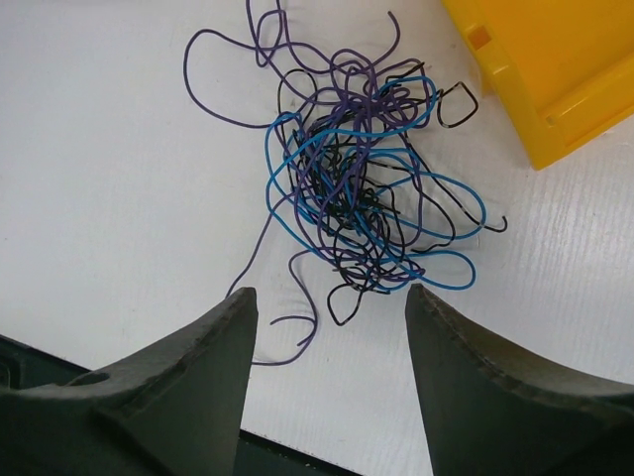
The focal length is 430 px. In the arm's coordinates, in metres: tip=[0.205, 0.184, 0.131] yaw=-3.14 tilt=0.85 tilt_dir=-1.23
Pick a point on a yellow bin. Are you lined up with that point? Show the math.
Yellow bin: at (597, 59)
Going straight down, the gripper lands at: (393, 251)
Gap right in the image ~ 0.103 m
Gap up in the image ~ 0.101 m
Image right, in the arm's axes = (cos(yaw), sin(yaw)) = (cos(-3.14), sin(-3.14)) = (-1.000, -0.002)
Image up, in the arm's axes = (-sin(yaw), cos(yaw)) = (0.002, -1.000)
Move = gap right * image right + gap up * image up = 0.103 * (-1.000, -0.002) + 0.101 * (0.002, -1.000) = (-0.103, -0.101) m
Goal = tip + move = (0.205, 0.184) + (-0.103, -0.101) = (0.102, 0.083) m
Length of the move = sqrt((-0.103)**2 + (-0.101)**2) = 0.144 m
Lined up (within 0.02 m)? 0.144 >= 0.02, so no
